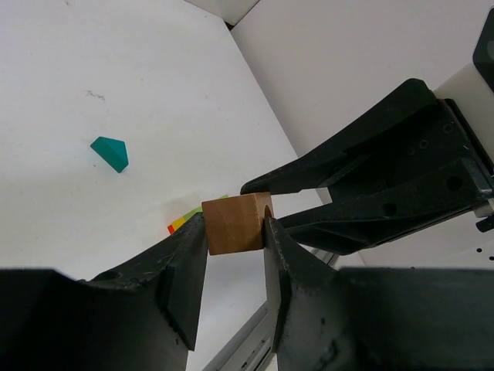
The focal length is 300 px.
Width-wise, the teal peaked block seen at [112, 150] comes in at 3.1cm.
